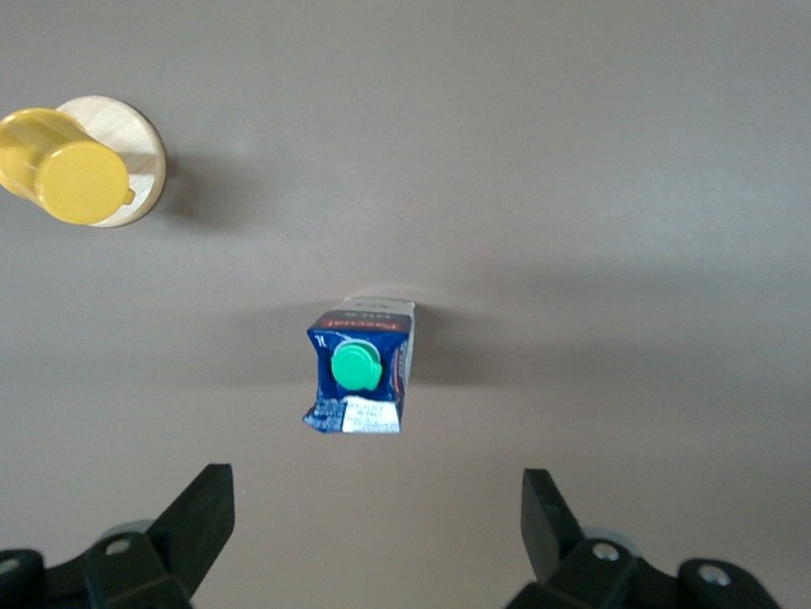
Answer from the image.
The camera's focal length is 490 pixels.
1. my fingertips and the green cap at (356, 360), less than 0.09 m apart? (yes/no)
no
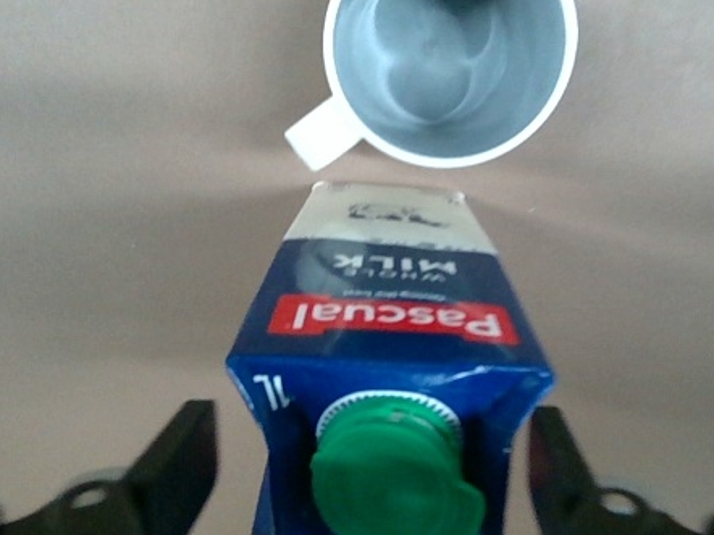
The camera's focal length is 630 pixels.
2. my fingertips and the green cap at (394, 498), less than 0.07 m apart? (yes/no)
yes
